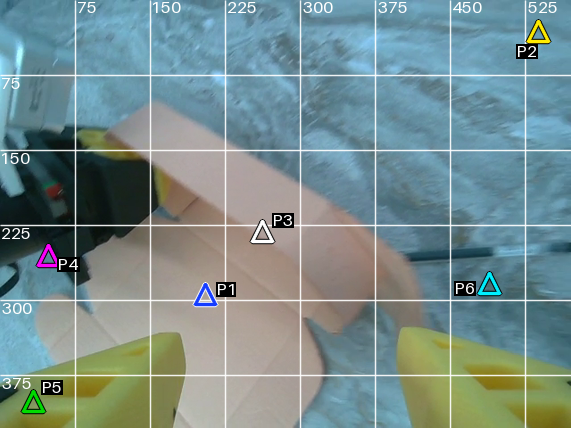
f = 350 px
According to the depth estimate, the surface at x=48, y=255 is 0.313 m from the camera.
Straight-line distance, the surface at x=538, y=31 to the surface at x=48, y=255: 0.519 m.
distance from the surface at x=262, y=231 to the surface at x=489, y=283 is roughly 0.176 m
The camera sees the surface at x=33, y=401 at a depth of 0.060 m.
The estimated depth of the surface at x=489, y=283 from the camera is 0.241 m.
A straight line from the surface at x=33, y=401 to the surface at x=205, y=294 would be 0.212 m long.
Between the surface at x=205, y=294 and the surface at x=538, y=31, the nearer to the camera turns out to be the surface at x=205, y=294.
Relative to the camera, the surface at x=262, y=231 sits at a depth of 0.163 m.
